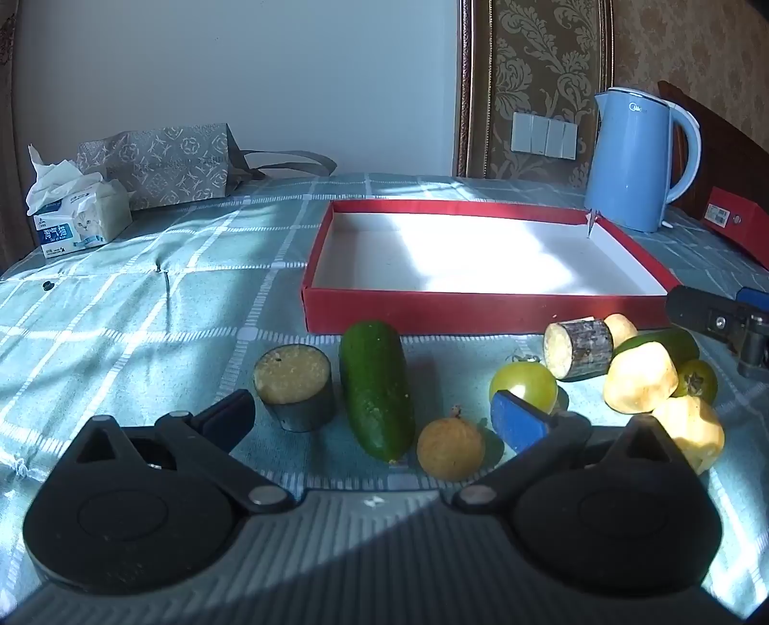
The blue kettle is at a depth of 44.4 centimetres.
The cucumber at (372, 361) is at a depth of 16.3 centimetres.
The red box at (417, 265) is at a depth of 30.6 centimetres.
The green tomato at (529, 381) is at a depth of 15.5 centimetres.
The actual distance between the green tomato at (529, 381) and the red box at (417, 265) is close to 17.0 centimetres.
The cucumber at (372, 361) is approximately 2.9 centimetres in width.
